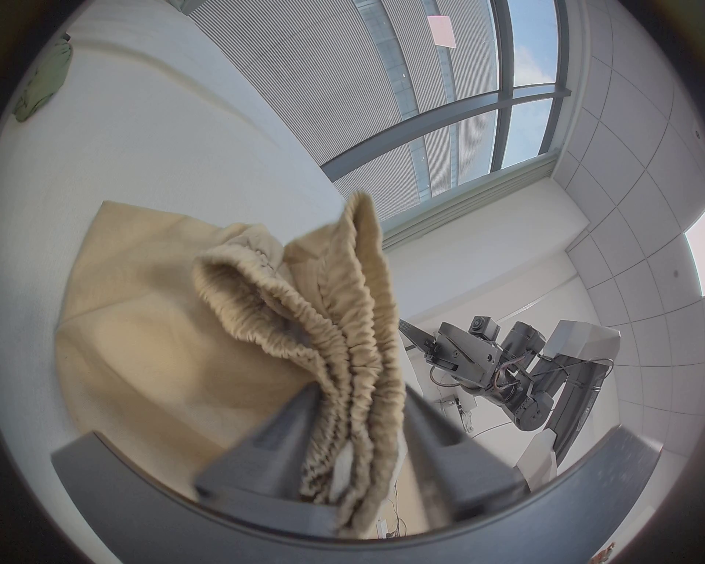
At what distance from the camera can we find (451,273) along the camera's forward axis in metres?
1.817

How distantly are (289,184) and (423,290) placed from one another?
1724 millimetres

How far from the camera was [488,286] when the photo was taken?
186.1cm

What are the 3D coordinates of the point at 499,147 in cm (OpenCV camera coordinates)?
(141.3, -129.7, 129.1)

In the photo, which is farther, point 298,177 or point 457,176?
point 457,176

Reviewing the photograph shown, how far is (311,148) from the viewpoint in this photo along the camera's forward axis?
1098 millimetres

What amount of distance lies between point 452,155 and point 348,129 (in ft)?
3.048

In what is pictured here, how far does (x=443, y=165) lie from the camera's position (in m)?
1.404

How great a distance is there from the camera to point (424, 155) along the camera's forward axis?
1270 mm

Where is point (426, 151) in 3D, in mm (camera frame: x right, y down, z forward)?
(578, -1020, 1244)

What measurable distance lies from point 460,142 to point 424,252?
43.85 inches

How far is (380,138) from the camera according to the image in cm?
109.8

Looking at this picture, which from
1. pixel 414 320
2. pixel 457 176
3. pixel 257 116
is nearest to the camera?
pixel 257 116

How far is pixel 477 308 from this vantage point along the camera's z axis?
215.7 cm

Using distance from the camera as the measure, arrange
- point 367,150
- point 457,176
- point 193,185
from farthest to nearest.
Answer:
point 457,176 → point 367,150 → point 193,185

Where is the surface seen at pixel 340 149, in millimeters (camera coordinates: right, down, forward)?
(-83, -930, 1166)

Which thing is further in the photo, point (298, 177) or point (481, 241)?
point (481, 241)

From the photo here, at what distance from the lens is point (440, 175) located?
150.6 centimetres

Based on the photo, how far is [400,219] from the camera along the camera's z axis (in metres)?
1.686

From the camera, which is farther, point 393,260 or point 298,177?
point 393,260

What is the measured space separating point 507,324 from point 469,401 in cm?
108.5

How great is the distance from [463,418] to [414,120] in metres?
2.833

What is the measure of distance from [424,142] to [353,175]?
23.71 inches
